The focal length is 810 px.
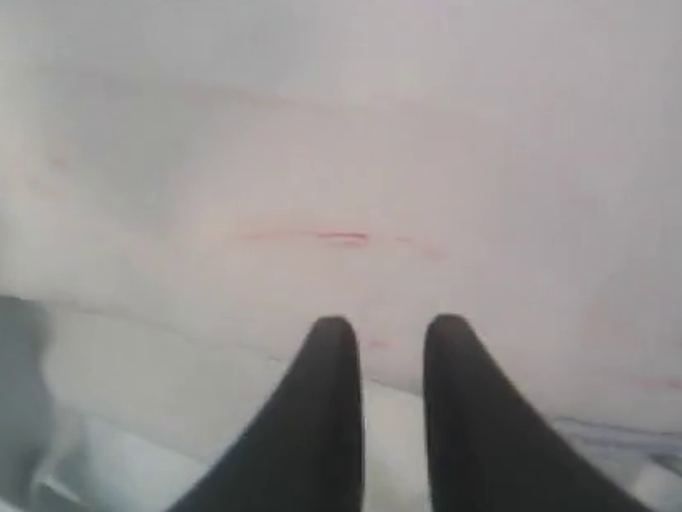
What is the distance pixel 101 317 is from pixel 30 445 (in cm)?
6.0

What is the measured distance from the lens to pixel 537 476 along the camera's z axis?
0.077 m

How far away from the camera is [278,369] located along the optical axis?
301 millimetres

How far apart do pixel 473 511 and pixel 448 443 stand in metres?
0.017

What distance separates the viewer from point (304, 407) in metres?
0.093

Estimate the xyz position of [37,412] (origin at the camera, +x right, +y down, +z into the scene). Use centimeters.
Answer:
(-11.7, 5.9, 32.7)

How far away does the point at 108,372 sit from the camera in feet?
1.043

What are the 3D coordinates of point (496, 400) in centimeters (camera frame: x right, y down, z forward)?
(1.7, 1.6, 9.2)

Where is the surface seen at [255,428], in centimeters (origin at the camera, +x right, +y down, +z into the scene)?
(-0.9, 1.8, 9.0)

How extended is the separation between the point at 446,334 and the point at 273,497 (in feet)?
0.138

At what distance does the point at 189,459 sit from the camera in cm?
31.6

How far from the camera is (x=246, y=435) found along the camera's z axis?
90 millimetres

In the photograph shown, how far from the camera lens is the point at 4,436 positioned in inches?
13.04

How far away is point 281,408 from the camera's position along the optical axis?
9.3cm

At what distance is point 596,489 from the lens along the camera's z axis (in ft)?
0.246

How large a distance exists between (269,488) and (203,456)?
24.5 cm

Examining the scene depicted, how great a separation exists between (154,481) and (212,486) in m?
0.255
